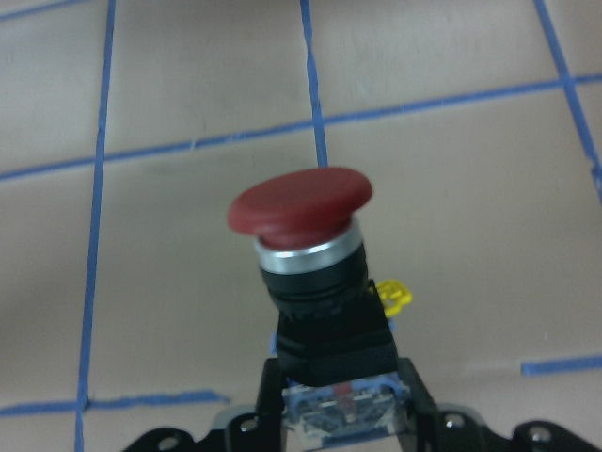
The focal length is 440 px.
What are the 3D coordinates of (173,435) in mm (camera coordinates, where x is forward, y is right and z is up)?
(106, -32, -52)

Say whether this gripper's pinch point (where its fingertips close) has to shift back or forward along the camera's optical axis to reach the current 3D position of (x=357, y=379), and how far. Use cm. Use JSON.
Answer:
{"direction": "back", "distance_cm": 4.2}

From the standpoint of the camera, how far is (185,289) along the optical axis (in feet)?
1.372

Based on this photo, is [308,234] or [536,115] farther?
[536,115]

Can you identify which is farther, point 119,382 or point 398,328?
point 119,382

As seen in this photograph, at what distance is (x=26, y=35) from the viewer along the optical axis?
1.795ft

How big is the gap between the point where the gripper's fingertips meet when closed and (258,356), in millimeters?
237

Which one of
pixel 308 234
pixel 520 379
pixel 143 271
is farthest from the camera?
pixel 143 271

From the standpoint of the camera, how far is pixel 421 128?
1.383 feet

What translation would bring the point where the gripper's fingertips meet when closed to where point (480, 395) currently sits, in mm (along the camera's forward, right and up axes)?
(183, 127, -76)

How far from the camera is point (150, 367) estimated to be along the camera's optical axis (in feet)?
1.316

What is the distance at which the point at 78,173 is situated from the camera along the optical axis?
47.9cm

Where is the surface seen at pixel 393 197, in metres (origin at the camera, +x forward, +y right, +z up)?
(0.407, 0.083, 0.026)

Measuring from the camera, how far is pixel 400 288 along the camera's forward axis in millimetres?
155

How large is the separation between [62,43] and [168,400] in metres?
0.443

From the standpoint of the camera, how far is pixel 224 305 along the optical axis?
1.330 feet

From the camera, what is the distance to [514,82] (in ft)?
1.364

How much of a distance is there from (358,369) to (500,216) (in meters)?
0.312

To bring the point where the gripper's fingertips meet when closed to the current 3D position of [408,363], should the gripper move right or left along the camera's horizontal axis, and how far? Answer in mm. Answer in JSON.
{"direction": "right", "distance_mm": 24}

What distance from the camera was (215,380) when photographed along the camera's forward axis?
1.264 feet

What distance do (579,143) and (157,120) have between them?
1.377 feet

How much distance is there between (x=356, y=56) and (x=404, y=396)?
39.6 cm

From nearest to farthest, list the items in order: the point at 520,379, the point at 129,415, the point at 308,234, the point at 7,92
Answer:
the point at 308,234 → the point at 520,379 → the point at 129,415 → the point at 7,92

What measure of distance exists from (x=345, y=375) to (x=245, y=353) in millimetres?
287

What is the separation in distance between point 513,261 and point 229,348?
0.258 m

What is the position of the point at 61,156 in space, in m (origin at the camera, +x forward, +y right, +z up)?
(0.488, -0.274, 0.077)

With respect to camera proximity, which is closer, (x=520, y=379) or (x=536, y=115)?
(x=520, y=379)
